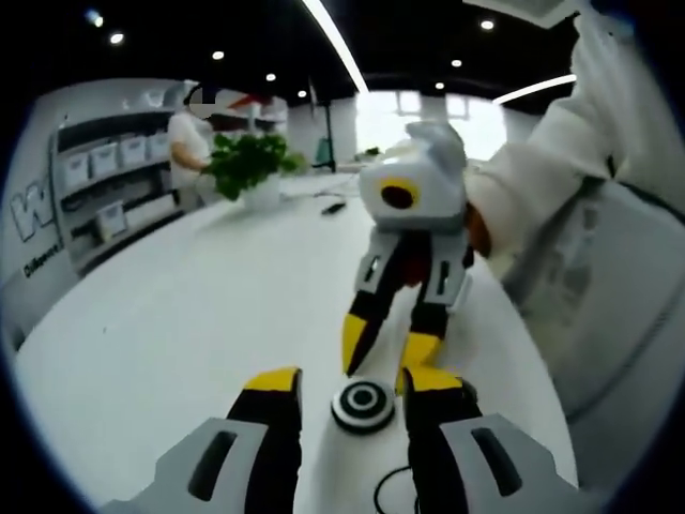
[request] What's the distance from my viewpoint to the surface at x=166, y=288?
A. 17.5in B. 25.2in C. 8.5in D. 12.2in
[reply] D
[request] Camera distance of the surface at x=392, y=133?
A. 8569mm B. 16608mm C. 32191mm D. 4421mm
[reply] D
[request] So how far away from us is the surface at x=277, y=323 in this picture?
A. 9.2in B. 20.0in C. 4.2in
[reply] A
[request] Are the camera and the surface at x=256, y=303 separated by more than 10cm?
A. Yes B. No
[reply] A
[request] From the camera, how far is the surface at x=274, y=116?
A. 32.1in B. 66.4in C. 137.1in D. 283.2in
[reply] C
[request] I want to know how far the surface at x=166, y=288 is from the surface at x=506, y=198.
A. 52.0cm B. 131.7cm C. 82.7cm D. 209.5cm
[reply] A
